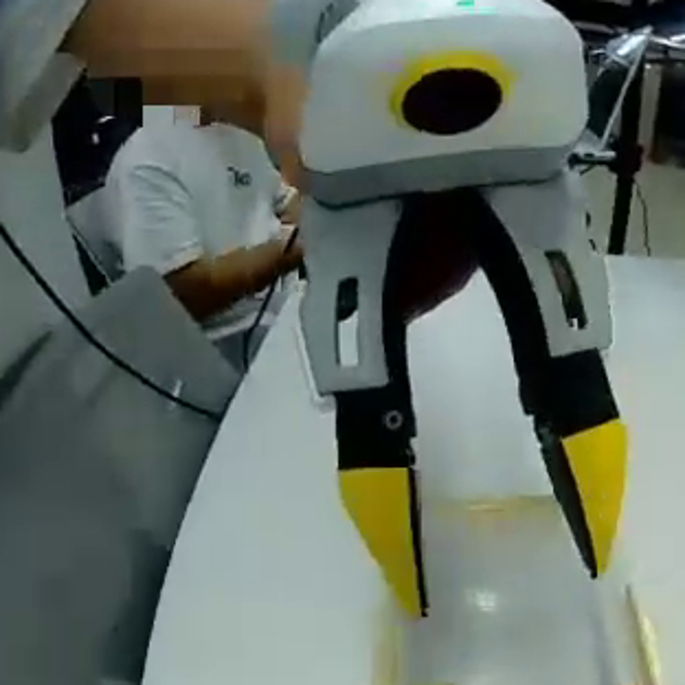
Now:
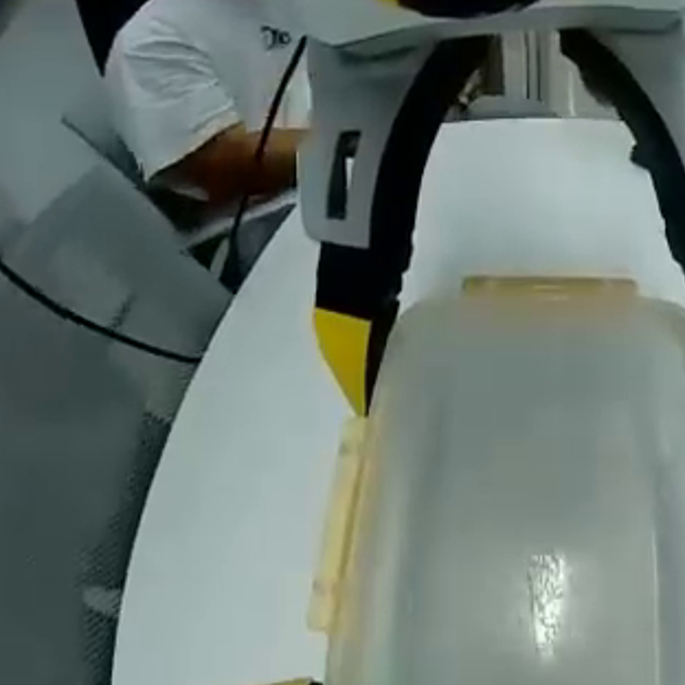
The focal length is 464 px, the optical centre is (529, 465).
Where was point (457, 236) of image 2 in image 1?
hidden
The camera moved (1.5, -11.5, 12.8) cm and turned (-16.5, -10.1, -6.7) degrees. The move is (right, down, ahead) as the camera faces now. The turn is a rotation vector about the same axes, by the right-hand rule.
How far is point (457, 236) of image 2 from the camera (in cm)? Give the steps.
Same point in image 1: hidden, so can't triangulate
Estimated depth ≈ 28.4 cm
